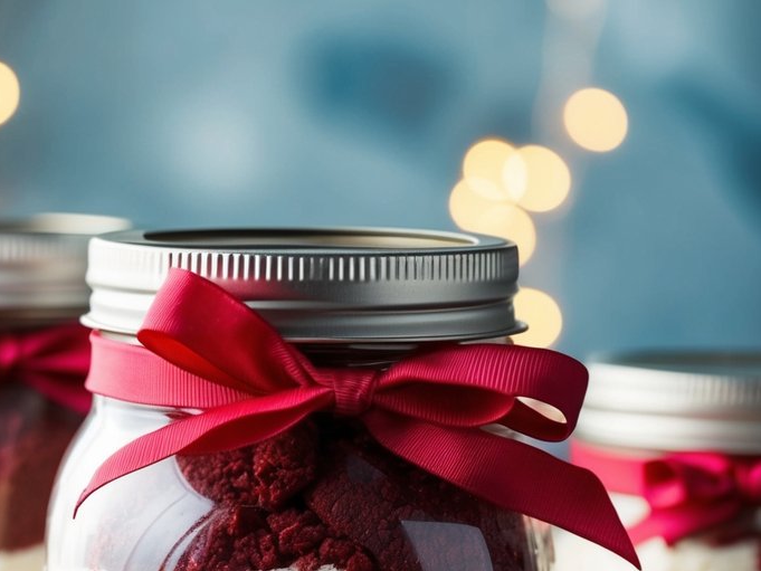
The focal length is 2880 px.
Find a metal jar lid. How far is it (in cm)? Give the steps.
Pixel: (319, 281)
Opposite edges: (91, 268), (514, 288)
Size in pixels = sqrt((514 - 91)**2 + (288 - 268)**2) = 423 px
Real size ~ 7.5 cm
Depth = focal length * real size / size in pixels = 2880 * 7.5 / 423 = 51.1 cm
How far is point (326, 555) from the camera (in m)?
0.510
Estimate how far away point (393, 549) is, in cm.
51.2
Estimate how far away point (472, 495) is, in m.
0.522
